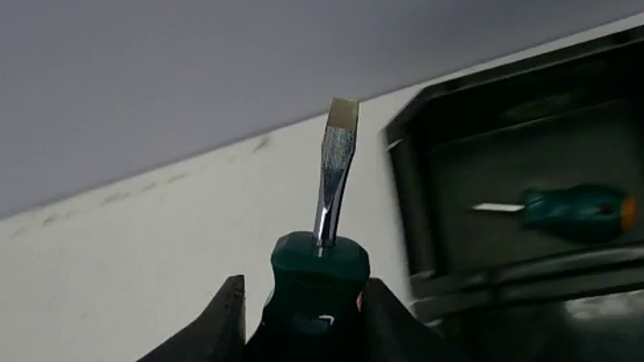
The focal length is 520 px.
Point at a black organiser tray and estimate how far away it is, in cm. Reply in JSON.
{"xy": [610, 110], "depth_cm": 33.2}
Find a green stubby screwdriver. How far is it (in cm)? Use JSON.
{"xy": [586, 213], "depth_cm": 30.0}
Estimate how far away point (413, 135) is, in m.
0.328
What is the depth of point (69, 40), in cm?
27.9
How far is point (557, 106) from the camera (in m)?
0.327
